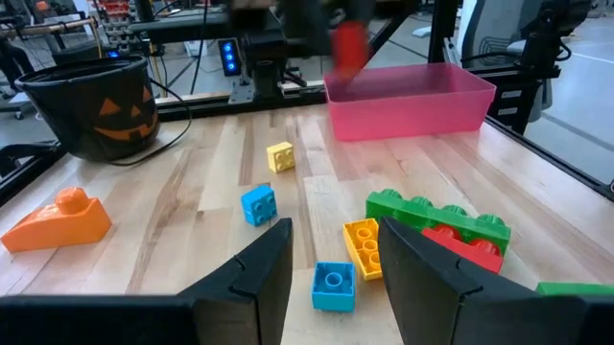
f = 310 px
Q1. In the camera view, which horizontal direction from the yellow brick at 280,152 is the gripper in?
A1. right

Q2. To be placed on the yellow brick at 280,152, does the small blue brick at 333,288 have to go down or up in the frame?
A2. up

Q3. Seen from the camera, does the yellow brick at 280,152 appear farther or closer than the small blue brick at 333,288?
A3. farther

